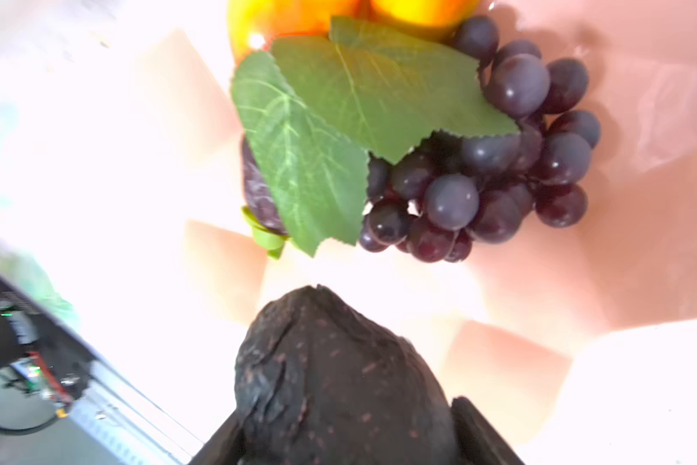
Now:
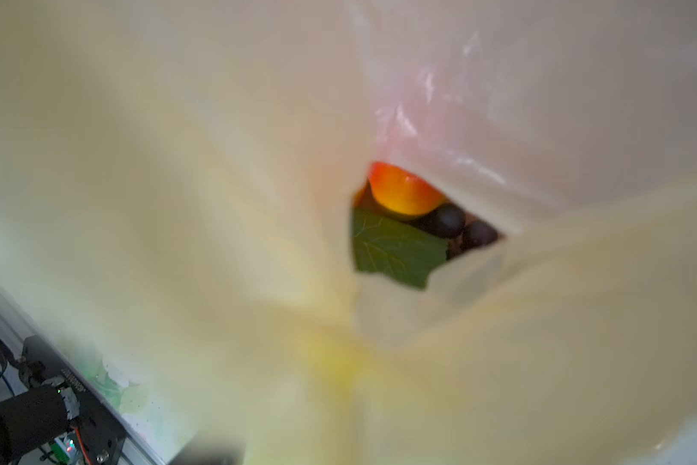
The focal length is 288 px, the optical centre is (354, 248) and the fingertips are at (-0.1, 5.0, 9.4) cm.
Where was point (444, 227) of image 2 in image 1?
[474, 45]
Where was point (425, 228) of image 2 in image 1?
[451, 44]
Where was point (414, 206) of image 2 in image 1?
[437, 4]
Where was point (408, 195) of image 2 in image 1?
out of view
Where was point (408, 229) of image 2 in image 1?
[426, 43]
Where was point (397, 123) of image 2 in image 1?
out of view
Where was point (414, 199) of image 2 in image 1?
out of view
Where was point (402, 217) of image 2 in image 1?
[417, 30]
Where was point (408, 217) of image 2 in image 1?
[427, 29]
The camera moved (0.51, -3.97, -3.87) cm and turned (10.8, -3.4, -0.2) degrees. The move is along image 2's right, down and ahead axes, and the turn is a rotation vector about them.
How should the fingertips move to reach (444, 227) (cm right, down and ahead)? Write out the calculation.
In image 1: (474, 45)
Lens distortion: small
With the camera's turn undone = (474, 45) rotated by (-10.8, 3.4, 0.2) degrees = (481, 114)
Parallax in y = 114 − 227 = -113 px
Pixels from centre = 114 − 248 = -134 px
Depth = (focal length × move down − pixels from centre × move ahead) / parallax = (288 × (-3.97) − (-134) × (-3.87)) / (-113) = (-1143.36 − 518.58) / (-113) = -1661.94 / (-113) = 14.7 cm
Right of the camera = (x − centre x) × depth / focal length = (444 − 354) × 14.7 / 288 = 4.6 cm
Down from the camera = (y − centre y) × depth / focal length = (227 − 248) × 14.7 / 288 = -1.1 cm
Offset = (right, down, depth) − fingertips = (4.6, -1.1, 14.7) − (-0.1, 5.0, 9.4) = (4.7, -6.1, 5.3) cm
Would closing now pinch that exact spot? no
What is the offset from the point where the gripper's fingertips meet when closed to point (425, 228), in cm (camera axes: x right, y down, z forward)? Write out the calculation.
In image 1: (451, 44)
Lens distortion: small
With the camera's turn undone = (451, 44) rotated by (-10.8, 3.4, 0.2) degrees = (460, 114)
Parallax in y = 114 − 228 = -114 px
Pixels from centre = 114 − 248 = -134 px
Depth = (focal length × move down − pixels from centre × move ahead) / parallax = (288 × (-3.97) − (-134) × (-3.87)) / (-114) = (-1143.36 − 518.58) / (-114) = -1661.94 / (-114) = 14.6 cm
Right of the camera = (x − centre x) × depth / focal length = (425 − 354) × 14.6 / 288 = 3.6 cm
Down from the camera = (y − centre y) × depth / focal length = (228 − 248) × 14.6 / 288 = -1.0 cm
Offset = (right, down, depth) − fingertips = (3.6, -1.0, 14.6) − (-0.1, 5.0, 9.4) = (3.7, -6.0, 5.2) cm
Would closing now pinch that exact spot? no
